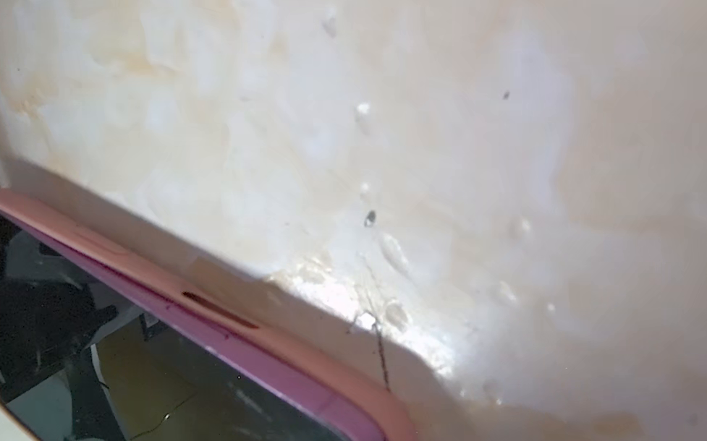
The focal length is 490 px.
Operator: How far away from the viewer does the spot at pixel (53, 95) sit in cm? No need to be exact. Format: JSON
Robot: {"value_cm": 14}
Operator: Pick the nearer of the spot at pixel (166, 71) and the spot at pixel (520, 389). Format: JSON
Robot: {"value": "spot at pixel (520, 389)"}
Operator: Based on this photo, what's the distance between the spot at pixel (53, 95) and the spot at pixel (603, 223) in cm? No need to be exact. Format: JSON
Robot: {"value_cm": 14}
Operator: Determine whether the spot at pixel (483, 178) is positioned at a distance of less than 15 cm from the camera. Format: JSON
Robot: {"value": true}
